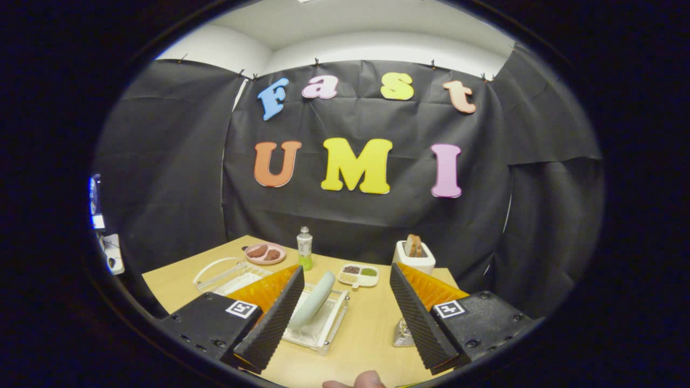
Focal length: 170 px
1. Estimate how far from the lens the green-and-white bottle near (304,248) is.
around 0.633 m
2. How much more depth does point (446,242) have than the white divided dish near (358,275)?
around 0.171 m
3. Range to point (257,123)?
around 0.883 m
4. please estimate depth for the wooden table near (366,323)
around 0.337 m
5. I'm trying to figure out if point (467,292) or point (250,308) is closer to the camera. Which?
point (250,308)
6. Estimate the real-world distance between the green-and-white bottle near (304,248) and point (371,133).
around 0.669 m
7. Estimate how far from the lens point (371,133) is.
around 0.798 m
